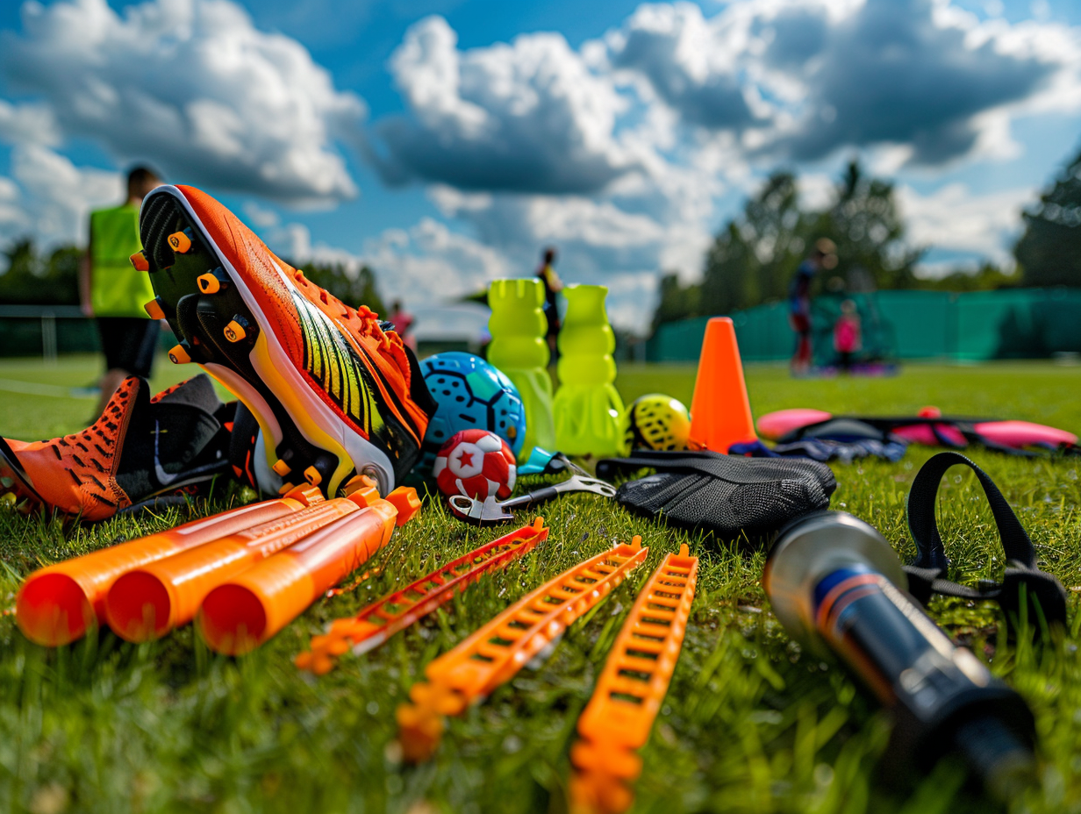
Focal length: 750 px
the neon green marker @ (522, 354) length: 21.8 centimetres.
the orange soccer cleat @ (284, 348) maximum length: 30.5 centimetres.
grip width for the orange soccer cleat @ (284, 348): 11.3 centimetres.
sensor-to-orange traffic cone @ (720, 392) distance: 104.9 centimetres.
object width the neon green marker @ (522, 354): 7.7 centimetres.
